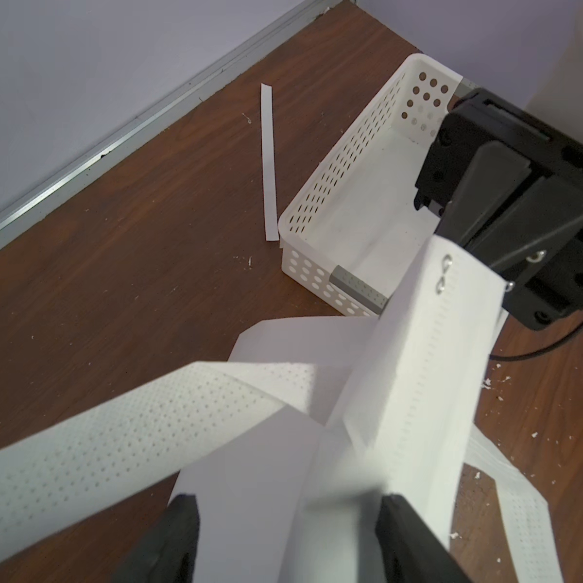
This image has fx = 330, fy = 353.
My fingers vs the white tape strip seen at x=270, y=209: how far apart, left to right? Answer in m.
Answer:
0.020 meters to the left
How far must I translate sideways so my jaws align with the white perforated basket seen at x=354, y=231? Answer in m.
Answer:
0.081 meters to the right
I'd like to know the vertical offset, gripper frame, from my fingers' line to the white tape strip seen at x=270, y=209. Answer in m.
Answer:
0.010 meters up
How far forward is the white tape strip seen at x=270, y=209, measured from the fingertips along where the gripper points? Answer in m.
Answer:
0.337 meters
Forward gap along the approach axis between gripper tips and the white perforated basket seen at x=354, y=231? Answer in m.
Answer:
0.330 meters
